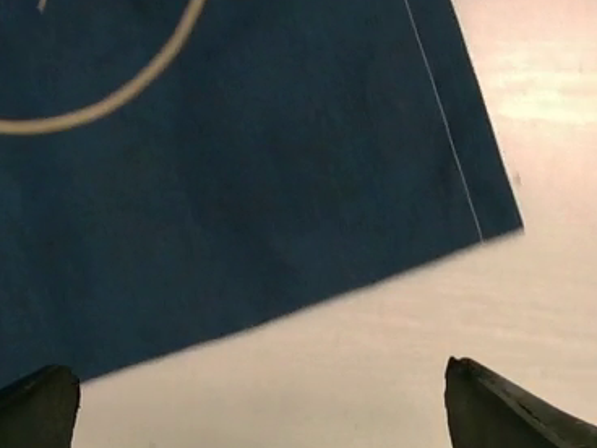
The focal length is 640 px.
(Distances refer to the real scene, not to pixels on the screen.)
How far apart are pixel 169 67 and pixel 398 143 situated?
10.3 cm

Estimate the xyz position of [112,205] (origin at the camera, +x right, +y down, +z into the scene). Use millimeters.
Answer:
(-82, -8, 284)

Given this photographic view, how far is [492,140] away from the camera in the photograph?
0.27 meters

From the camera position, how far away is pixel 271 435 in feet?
0.92

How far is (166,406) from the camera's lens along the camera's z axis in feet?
0.93

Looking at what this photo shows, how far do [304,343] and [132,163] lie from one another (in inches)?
4.30

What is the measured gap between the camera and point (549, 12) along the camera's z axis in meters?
0.27

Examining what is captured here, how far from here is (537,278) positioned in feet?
0.89

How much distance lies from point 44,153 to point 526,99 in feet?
0.68

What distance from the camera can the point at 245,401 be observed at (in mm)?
280

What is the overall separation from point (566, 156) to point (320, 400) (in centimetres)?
14.6

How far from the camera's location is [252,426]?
28.0 centimetres

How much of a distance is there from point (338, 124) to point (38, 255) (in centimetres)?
14.6

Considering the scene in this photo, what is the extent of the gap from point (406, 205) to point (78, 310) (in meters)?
0.15

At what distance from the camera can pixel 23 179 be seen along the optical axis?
0.29 meters

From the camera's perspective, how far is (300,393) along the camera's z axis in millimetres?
278

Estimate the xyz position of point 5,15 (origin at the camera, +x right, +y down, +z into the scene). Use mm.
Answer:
(-130, -92, 290)

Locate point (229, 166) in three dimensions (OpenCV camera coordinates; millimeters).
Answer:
(-30, -24, 279)
